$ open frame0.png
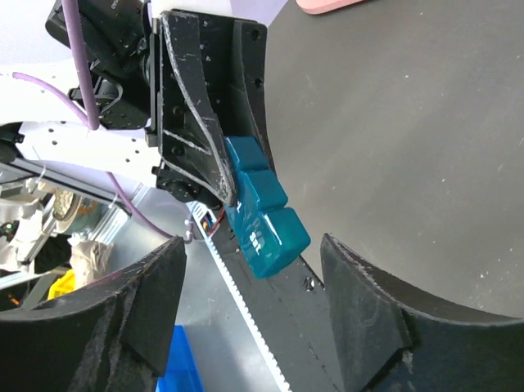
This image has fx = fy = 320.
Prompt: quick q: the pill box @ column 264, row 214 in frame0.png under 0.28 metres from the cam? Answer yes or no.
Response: Yes.

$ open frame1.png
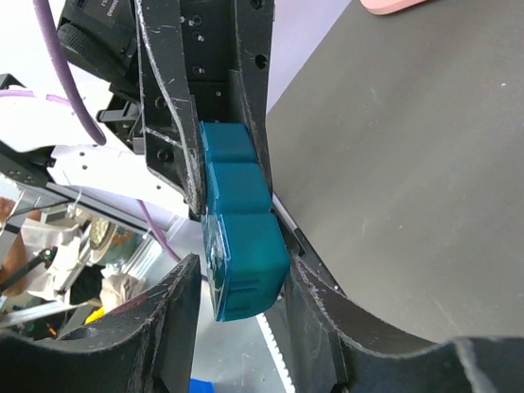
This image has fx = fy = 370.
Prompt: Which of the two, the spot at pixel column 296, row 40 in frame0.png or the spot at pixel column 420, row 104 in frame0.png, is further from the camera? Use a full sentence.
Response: Measured from the camera, the farther of the spot at pixel column 296, row 40 in frame0.png and the spot at pixel column 420, row 104 in frame0.png is the spot at pixel column 296, row 40 in frame0.png.

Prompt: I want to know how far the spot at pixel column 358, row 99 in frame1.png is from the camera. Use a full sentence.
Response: The spot at pixel column 358, row 99 in frame1.png appears at a camera distance of 0.577 metres.

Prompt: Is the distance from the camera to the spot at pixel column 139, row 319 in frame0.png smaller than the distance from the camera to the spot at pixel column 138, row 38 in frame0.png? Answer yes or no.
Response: Yes.

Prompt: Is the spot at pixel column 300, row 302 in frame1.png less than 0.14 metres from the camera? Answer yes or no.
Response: Yes.

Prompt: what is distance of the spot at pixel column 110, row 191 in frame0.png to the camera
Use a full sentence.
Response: Along the camera's viewing axis, the spot at pixel column 110, row 191 in frame0.png is 0.837 metres out.

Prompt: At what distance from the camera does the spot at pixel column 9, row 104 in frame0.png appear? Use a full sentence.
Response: From the look of it, the spot at pixel column 9, row 104 in frame0.png is 0.357 metres from the camera.

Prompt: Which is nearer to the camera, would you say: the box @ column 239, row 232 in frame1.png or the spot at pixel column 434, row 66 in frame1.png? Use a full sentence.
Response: Looking at the box @ column 239, row 232 in frame1.png and the spot at pixel column 434, row 66 in frame1.png, the camera sits closer to the box @ column 239, row 232 in frame1.png.

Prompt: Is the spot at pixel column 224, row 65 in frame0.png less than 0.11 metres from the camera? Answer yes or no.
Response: No.

